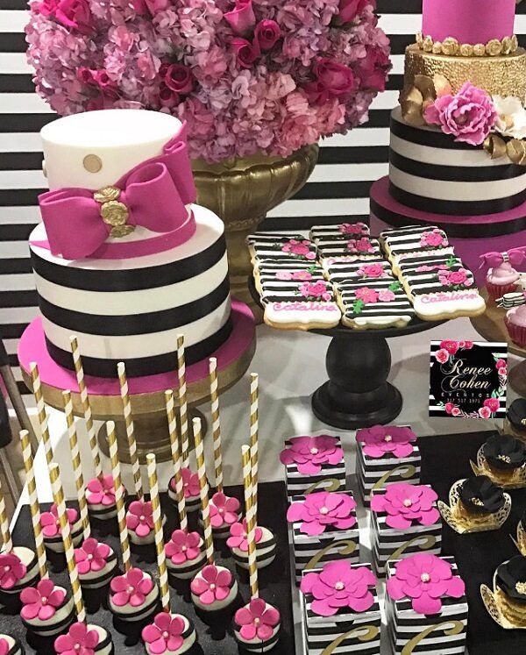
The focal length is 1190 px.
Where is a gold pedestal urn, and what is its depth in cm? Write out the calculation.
Location: (250, 200)
Endpoints: (232, 295), (266, 158)
Span in pixels = √((266 − 232)² + (295 − 158)²) = 141 px
True span ≈ 15.7 cm
Depth = focal length × true span / span in pixels = 1190 × 15.7 / 141 = 132.5 cm
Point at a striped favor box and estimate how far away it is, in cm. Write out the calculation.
Location: (323, 544)
Endpoints: (294, 555), (358, 531)
Span in pixels = √((358 − 294)² + (555 − 531)²) = 68 px
True span ≈ 6.5 cm
Depth = focal length × true span / span in pixels = 1190 × 6.5 / 68 = 113.8 cm
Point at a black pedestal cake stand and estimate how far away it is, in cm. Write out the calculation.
Location: (358, 373)
Endpoints: (358, 330), (358, 426)
Span in pixels = 426 − 330 = 96 px
True span ≈ 10.8 cm
Depth = focal length × true span / span in pixels = 1190 × 10.8 / 96 = 133.9 cm
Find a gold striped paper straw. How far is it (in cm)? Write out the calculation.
Location: (67, 539)
Endpoints: (53, 464), (82, 620)
Span in pixels = √((82 − 53)² + (620 − 464)²) = 159 px
True span ≈ 14.1 cm
Depth = focal length × true span / span in pixels = 1190 × 14.1 / 159 = 105.5 cm
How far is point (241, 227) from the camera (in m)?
1.397
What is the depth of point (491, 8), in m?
1.355
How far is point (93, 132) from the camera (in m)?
1.158
